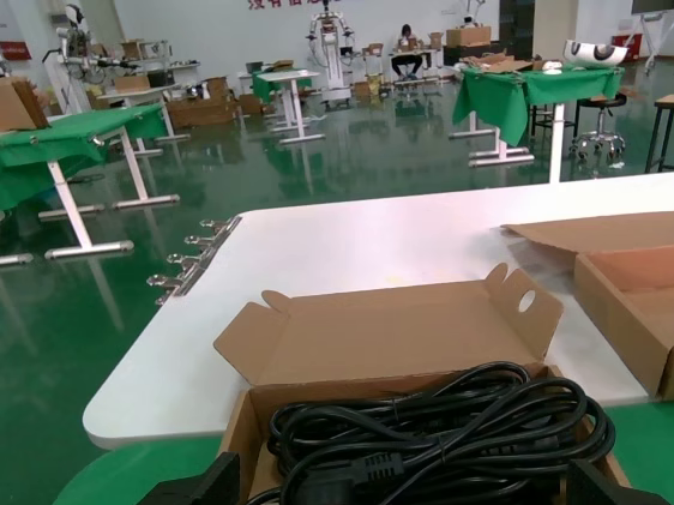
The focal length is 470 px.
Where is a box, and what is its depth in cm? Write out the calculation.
Pixel: (477, 35)
Opposite edges: (446, 36), (491, 36)
Span in the image = 491 − 446 = 45 px
Physical span ≈ 41.3 cm
Distance = focal length × physical span ÷ span in the image = 470 × 41.3 ÷ 45 = 431.4 cm
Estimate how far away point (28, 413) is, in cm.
165.9
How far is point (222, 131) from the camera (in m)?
6.436
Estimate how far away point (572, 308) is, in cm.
51.5
